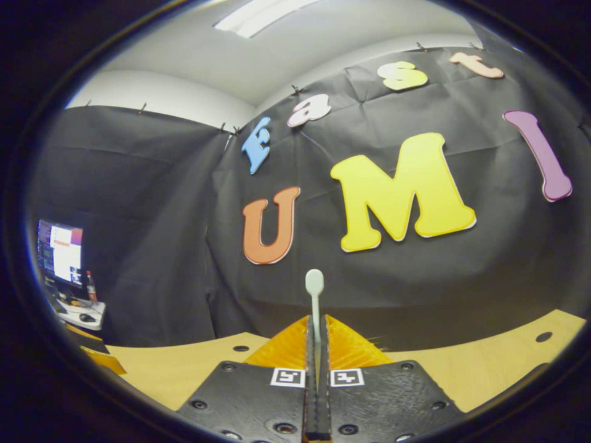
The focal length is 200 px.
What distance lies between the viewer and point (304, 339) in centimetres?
10.1

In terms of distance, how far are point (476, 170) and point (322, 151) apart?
50.9cm

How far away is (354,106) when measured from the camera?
0.633m

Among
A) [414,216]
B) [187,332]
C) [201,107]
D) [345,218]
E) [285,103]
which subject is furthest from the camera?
[201,107]

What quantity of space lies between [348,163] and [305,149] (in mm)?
235

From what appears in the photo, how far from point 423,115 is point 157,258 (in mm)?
1346

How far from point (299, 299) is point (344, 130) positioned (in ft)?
2.171

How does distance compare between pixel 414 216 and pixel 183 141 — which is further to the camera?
pixel 183 141

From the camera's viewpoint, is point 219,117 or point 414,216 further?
point 219,117

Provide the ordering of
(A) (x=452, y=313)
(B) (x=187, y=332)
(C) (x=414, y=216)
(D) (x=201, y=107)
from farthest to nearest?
(D) (x=201, y=107) > (B) (x=187, y=332) > (C) (x=414, y=216) > (A) (x=452, y=313)

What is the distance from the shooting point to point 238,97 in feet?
6.308

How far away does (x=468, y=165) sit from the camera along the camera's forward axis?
0.316m

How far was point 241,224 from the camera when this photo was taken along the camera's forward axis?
919 millimetres

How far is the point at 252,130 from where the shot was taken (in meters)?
1.128

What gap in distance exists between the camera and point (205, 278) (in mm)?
979

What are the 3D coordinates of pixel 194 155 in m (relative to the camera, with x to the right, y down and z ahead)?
(-0.696, -0.498, 1.137)

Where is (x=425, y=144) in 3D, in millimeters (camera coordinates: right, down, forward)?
(342, -243, 409)

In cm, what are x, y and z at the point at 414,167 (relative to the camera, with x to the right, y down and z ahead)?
(30.2, -16.3, 42.3)

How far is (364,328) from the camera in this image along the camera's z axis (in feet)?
1.330

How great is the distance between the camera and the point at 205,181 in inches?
45.69

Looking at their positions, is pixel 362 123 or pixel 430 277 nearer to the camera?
pixel 430 277

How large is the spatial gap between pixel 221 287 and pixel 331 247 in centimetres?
66.6

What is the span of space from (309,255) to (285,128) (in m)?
0.716
